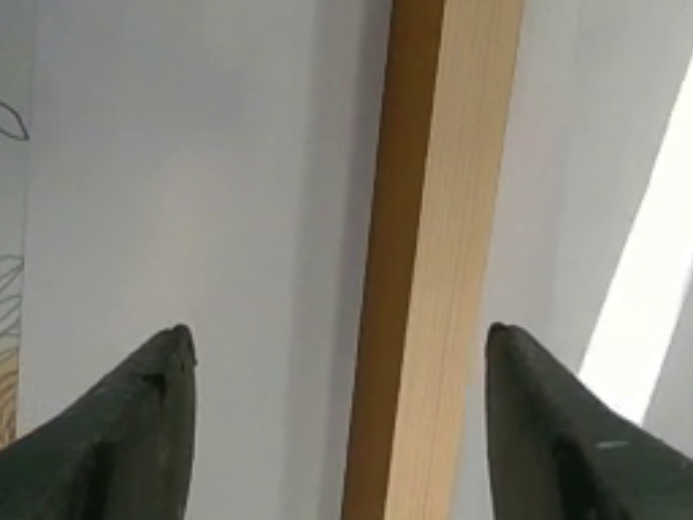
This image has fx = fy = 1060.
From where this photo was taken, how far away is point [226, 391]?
20.9 cm
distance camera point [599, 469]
9.4 cm
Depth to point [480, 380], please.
23.3 cm
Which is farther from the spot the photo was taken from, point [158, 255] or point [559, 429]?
point [158, 255]
